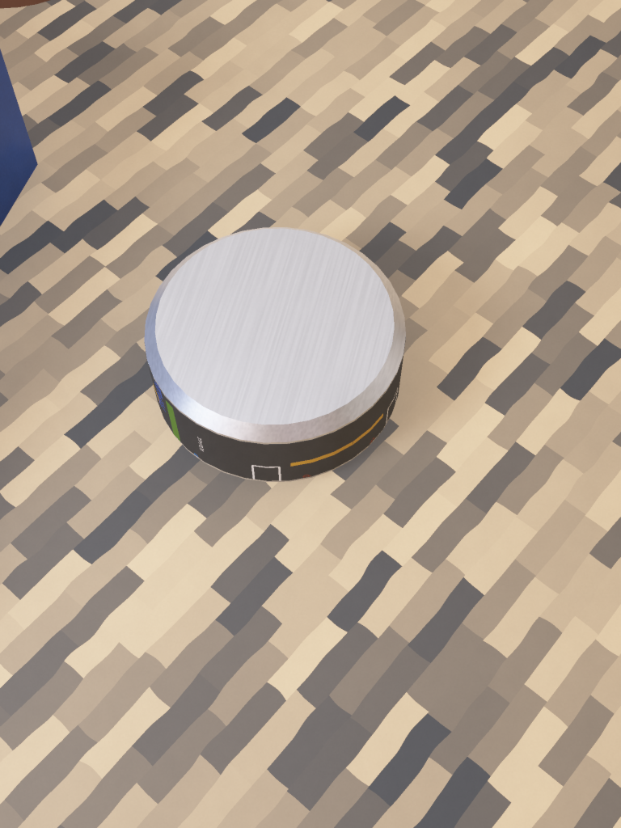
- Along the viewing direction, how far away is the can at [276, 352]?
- It's about 32.6 cm away.
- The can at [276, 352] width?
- I'd say 8.2 cm.
